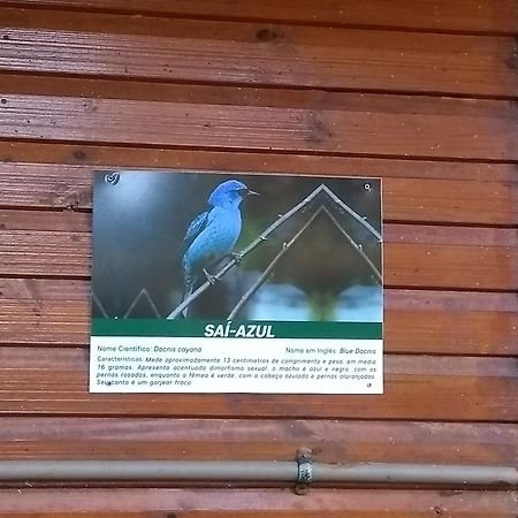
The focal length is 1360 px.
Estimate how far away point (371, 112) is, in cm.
145.1
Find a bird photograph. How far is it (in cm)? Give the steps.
Location: (235, 246)
Opposite edges: (94, 242), (380, 251)
Span in the image = √((380 − 94)² + (251 − 242)²) = 286 px
Physical span ≈ 29.7 cm
Distance = focal length × physical span / span in the image = 1360 × 29.7 / 286 = 141.2 cm
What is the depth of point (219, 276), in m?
1.409
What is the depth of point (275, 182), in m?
1.423
